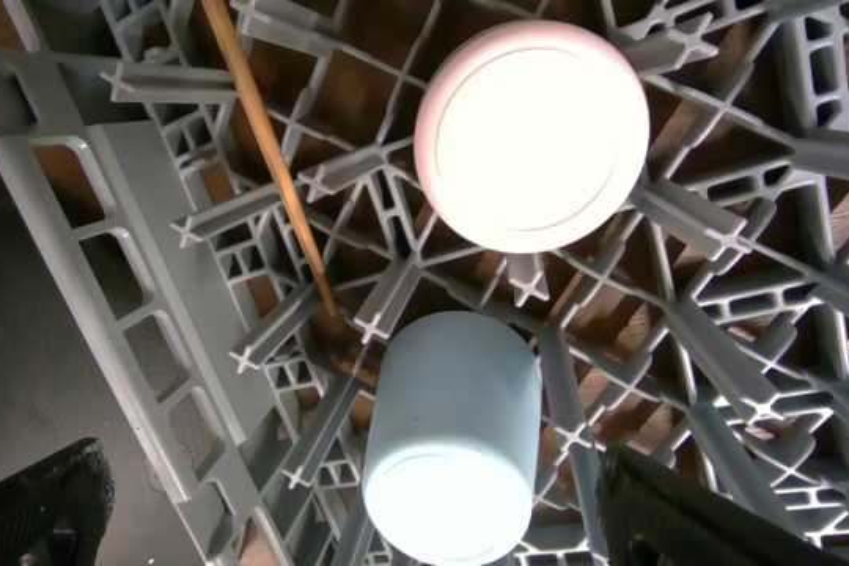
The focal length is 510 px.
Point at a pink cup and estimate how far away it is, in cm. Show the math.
Position in the image: (530, 134)
Edge pixels: (414, 137), (648, 137)
Apparent span = 648 - 414 = 234 px
True span ≈ 5.7 cm
Depth = focal length * true span / apparent span = 510 * 5.7 / 234 = 12.4 cm
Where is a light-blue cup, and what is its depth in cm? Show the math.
Position in the image: (450, 433)
Edge pixels: (371, 431), (538, 446)
Apparent span = sqrt((538 - 371)^2 + (446 - 431)^2) = 168 px
True span ≈ 6.0 cm
Depth = focal length * true span / apparent span = 510 * 6.0 / 168 = 18.2 cm
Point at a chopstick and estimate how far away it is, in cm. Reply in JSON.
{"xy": [271, 158], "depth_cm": 23.2}
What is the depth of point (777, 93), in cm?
19.4
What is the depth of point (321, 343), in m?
0.28
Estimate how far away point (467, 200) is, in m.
0.14
